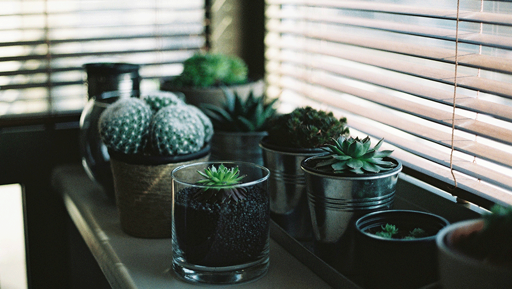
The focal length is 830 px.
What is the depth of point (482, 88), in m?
0.78
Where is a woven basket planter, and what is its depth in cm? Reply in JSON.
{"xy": [147, 192], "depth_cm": 87.6}
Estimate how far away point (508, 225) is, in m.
0.62
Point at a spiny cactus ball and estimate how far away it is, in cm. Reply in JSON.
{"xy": [125, 125], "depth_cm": 87.7}
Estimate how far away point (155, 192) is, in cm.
87.6
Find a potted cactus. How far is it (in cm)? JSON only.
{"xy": [151, 155], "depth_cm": 86.7}
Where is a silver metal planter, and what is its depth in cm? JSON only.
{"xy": [344, 207], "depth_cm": 77.5}
